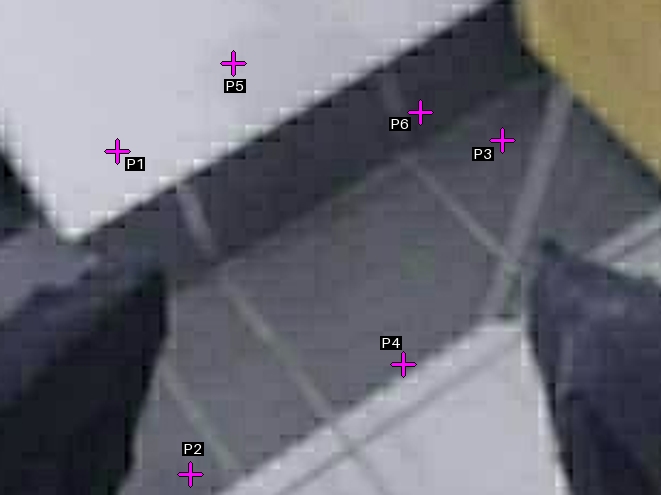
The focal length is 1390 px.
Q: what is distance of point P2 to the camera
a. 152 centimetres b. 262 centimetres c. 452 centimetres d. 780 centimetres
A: a
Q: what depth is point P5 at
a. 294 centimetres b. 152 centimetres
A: b
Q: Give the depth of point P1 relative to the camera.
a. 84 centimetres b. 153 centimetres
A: b
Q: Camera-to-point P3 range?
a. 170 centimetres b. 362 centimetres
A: a
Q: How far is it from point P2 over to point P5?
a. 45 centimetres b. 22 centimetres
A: a
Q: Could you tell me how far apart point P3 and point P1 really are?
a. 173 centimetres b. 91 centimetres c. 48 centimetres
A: c
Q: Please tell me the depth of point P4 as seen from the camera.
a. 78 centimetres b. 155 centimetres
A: b
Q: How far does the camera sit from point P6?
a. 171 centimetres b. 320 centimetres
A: a
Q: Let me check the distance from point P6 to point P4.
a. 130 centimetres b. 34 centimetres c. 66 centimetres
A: b
